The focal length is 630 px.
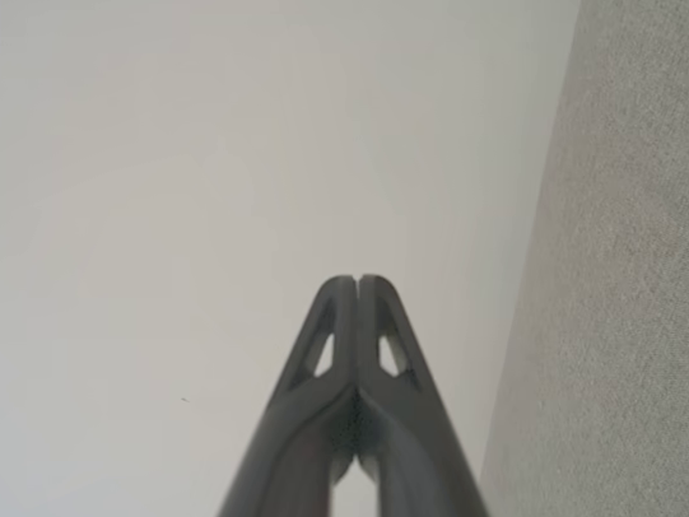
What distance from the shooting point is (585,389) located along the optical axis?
303mm

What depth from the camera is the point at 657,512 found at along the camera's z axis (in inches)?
9.34

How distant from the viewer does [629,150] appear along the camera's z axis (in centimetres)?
25.0

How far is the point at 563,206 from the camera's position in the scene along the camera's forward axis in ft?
1.071

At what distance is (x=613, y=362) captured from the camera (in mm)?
269

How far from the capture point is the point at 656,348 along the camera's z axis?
232 millimetres

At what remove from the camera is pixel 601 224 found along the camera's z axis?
0.911 feet
